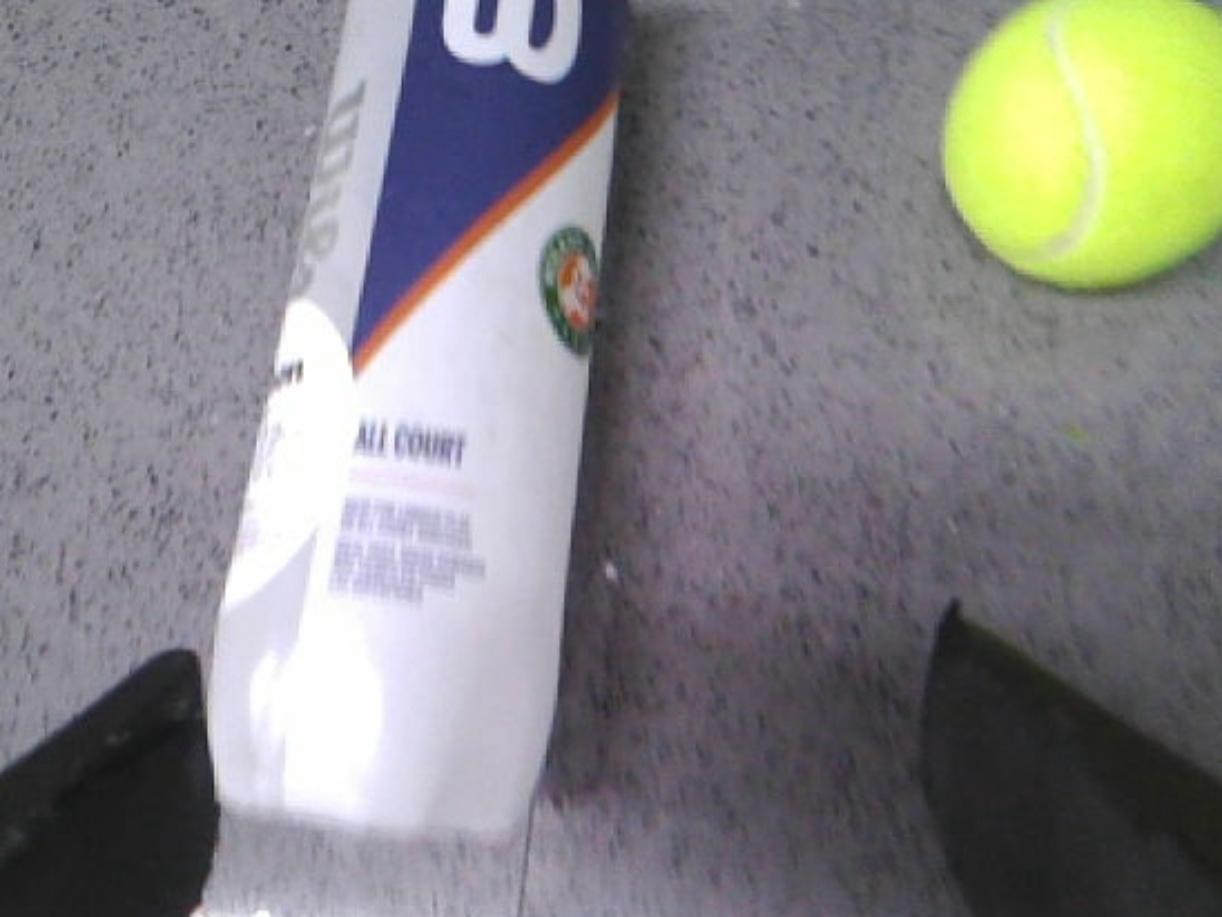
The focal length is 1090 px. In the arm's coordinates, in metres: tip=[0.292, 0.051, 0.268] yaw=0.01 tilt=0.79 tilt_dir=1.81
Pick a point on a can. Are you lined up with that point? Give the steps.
Can: at (391, 607)
Spot straight below the gripper: (705, 798)
Offset right in the image ≈ -0.050 m
Offset up in the image ≈ 0.032 m
Image right, in the arm's axes = (cos(yaw), sin(yaw)) = (cos(0.01), sin(0.01)) = (1.000, 0.010)
Image up, in the arm's axes = (-sin(yaw), cos(yaw)) = (-0.010, 1.000)
Move = offset right × image right + offset up × image up = -0.050 × (1.000, 0.010) + 0.032 × (-0.010, 1.000) = (-0.050, 0.032) m
Goal = tip + move = (0.292, 0.051) + (-0.050, 0.032) = (0.242, 0.083) m
Length of the move = √((-0.050)² + 0.032²) = 0.059 m
Lined up (within 0.02 m)? 0.059 ≥ 0.02, so no
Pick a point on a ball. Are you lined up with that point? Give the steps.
Ball: at (1104, 119)
Spot straight below the gripper: (705, 798)
Offset right in the image ≈ 0.096 m
Offset up in the image ≈ 0.123 m
Image right, in the arm's axes = (cos(yaw), sin(yaw)) = (cos(0.01), sin(0.01)) = (1.000, 0.010)
Image up, in the arm's axes = (-sin(yaw), cos(yaw)) = (-0.010, 1.000)
Move = offset right × image right + offset up × image up = 0.096 × (1.000, 0.010) + 0.123 × (-0.010, 1.000) = (0.095, 0.124) m
Goal = tip + move = (0.292, 0.051) + (0.095, 0.124) = (0.387, 0.175) m
Length of the move = √(0.095² + 0.124²) = 0.156 m
Lined up (within 0.02 m)? 0.156 ≥ 0.02, so no
